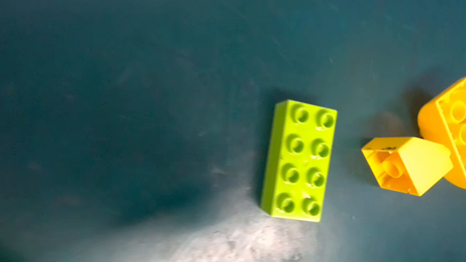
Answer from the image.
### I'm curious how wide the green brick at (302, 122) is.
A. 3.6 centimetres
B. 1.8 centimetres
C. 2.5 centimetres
A. 3.6 centimetres

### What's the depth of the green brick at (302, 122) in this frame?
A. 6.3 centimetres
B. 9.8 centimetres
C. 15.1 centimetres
C. 15.1 centimetres

